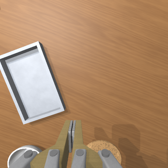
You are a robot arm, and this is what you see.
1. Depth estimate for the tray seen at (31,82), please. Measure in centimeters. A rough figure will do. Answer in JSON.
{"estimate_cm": 23}
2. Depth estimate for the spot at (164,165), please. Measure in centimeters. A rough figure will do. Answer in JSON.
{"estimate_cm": 26}
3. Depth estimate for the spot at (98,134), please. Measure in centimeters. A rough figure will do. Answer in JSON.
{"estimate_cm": 25}
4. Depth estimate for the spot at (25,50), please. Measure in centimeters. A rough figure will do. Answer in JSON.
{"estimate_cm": 21}
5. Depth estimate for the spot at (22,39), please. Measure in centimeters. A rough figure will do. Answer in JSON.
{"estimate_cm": 22}
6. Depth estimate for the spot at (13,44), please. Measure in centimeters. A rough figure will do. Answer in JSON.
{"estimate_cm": 22}
